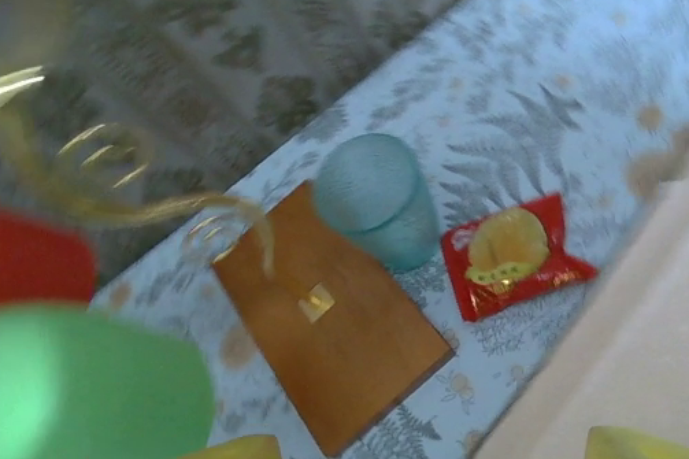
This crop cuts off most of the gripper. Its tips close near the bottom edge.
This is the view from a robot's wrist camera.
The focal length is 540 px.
Ignoring sideways offset, the wooden slab is ahead of the fingertips along the tool axis by twenty-eight centimetres.
The lateral correction needed for the wooden slab is to the left.
To line the gripper up with the teal cup, it needs to move three centimetres to the left.
The z-distance from the camera to the teal cup is thirty-five centimetres.
Only counting the approach direction, the red snack packet is forward of the fingertip plane by twenty-eight centimetres.
Relative to the end effector, the red snack packet falls on the right.
